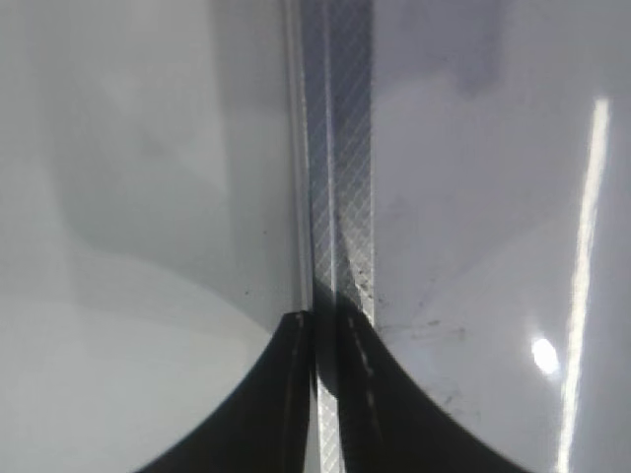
Input: I want the one farther from the camera, the grey frame strip at <340, 148> or the point at <620, 279>.
Output: The point at <620, 279>.
Input: Can you estimate how far the point at <620, 279> is from the grey frame strip at <340, 148>?
Output: 8.7 centimeters.
Input: Say the depth of the point at <188, 84>.
Output: 10.1 centimeters.
Input: Is the gap between the camera and the point at <531, 87> smaller than 7 centimeters? (yes/no)
Output: No.
Input: the camera and the point at <440, 55> less than 7 centimeters apart? (yes/no)
Output: No.
Input: Give the depth of the point at <153, 148> relative to the camera.
Output: 10.3 centimeters.
Input: Quick one: depth of the point at <416, 134>?
Output: 10.7 centimeters.
